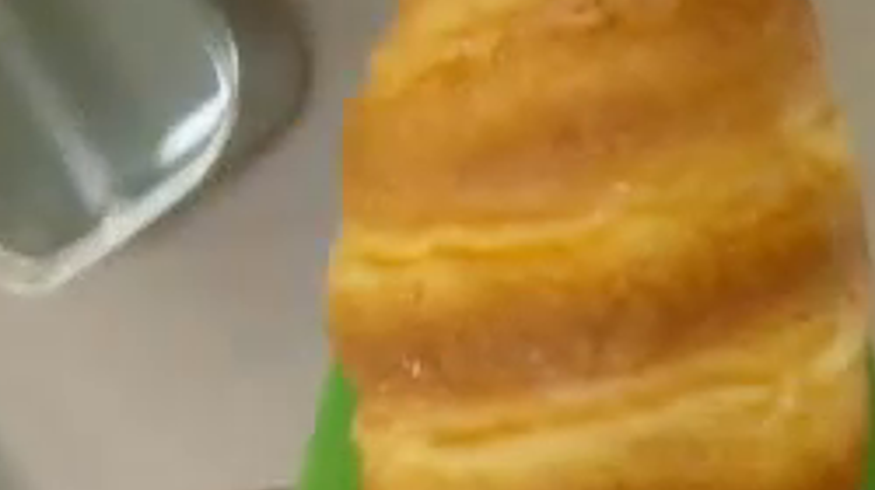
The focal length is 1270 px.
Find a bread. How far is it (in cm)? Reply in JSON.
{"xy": [600, 260], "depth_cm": 10.7}
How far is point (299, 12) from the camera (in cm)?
39.8
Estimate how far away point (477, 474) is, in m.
0.11
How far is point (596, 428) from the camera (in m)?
0.11
